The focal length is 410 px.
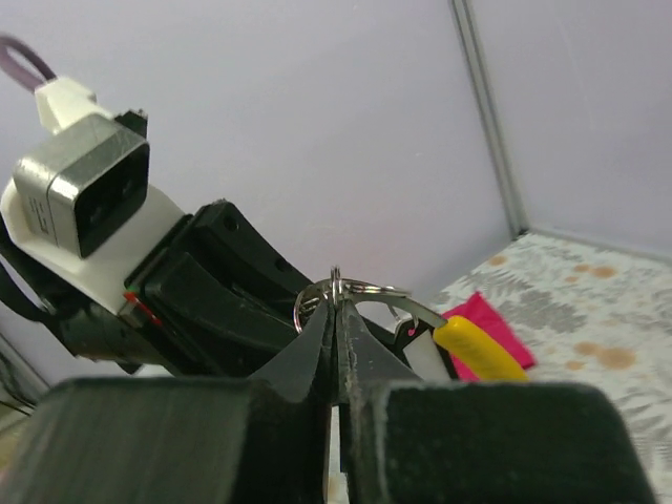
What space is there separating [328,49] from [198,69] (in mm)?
236

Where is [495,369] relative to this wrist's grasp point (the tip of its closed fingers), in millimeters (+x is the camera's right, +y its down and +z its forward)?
(57, 22, 0)

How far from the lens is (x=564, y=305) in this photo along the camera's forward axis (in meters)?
0.706

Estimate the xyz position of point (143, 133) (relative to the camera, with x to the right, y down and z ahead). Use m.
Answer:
(-0.080, -0.050, 0.166)

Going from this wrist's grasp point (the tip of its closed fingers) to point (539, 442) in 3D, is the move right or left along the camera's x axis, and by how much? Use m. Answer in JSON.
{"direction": "right", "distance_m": 0.016}

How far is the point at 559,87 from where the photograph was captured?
2.423 ft

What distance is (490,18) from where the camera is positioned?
78.7 centimetres

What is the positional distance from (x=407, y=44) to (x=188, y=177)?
499 millimetres

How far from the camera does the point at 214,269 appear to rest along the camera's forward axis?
196 mm

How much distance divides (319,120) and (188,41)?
10.08 inches

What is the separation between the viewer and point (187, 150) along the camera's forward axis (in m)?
0.706

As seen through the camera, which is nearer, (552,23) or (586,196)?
(552,23)

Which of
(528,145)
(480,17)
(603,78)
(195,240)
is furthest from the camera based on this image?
(528,145)

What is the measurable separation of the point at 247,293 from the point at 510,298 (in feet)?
2.275

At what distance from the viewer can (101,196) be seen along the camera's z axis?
149mm

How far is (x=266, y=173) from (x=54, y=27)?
14.86 inches

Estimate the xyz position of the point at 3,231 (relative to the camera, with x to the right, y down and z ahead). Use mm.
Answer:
(-166, -13, 201)

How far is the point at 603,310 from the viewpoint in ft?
2.159

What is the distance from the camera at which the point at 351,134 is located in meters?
0.810

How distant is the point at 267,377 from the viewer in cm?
7.9

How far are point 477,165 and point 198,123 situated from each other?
60.5 cm

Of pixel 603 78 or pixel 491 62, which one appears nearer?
pixel 603 78

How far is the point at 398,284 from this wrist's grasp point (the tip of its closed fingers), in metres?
0.793

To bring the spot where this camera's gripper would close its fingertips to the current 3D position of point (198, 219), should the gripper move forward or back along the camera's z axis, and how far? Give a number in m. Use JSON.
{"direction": "forward", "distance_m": 0.047}

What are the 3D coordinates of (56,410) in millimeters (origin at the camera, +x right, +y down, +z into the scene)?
(-23, 12, 33)

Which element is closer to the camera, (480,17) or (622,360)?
(622,360)

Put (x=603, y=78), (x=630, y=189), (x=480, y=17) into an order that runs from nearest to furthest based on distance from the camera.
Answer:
(x=603, y=78) < (x=630, y=189) < (x=480, y=17)
